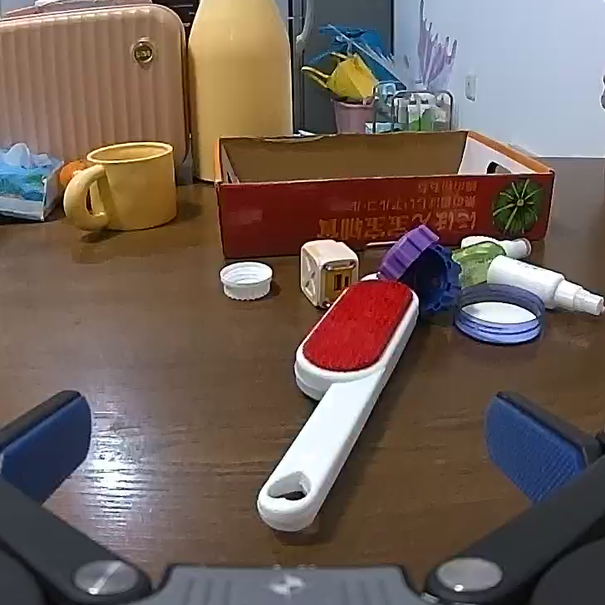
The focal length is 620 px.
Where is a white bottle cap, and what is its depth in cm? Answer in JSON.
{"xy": [247, 282], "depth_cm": 48.3}
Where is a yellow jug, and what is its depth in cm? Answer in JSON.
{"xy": [243, 63], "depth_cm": 76.9}
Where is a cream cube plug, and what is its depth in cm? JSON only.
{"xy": [328, 272], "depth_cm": 45.8}
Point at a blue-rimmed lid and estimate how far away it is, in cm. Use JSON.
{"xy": [499, 313], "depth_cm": 44.8}
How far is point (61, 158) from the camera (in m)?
0.776
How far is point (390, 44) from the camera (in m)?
3.283
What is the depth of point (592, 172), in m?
0.874
